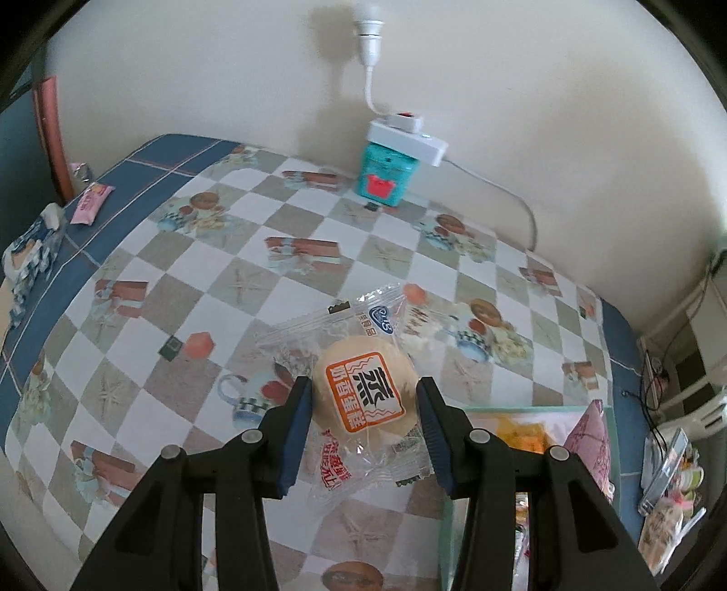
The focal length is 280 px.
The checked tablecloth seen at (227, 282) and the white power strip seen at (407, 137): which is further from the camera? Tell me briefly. Looks like the white power strip.
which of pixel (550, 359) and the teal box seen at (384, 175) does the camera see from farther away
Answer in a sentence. The teal box seen at (384, 175) is further.
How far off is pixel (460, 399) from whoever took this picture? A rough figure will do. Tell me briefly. Somewhere near 0.27 m.
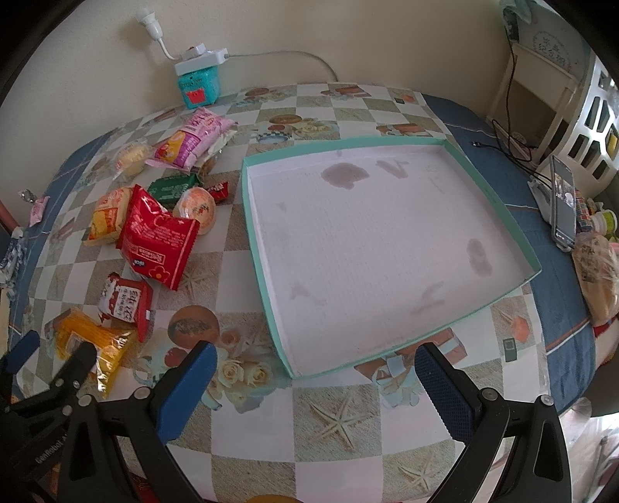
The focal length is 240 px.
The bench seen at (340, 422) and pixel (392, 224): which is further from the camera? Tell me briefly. Looks like pixel (392, 224).
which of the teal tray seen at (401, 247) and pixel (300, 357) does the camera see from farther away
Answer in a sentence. The teal tray seen at (401, 247) is further.
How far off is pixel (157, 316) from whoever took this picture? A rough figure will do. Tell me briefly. Somewhere near 0.19 m.
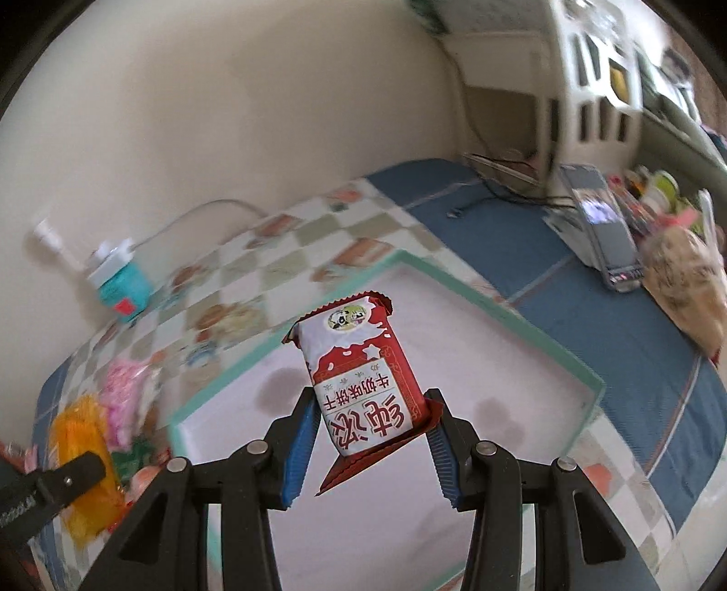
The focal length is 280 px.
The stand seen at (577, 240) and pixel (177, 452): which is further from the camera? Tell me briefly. Looks like the stand seen at (577, 240).
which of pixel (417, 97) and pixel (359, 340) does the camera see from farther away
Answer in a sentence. Pixel (417, 97) is further.
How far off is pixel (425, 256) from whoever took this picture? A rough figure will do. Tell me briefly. Somewhere near 0.31 m.
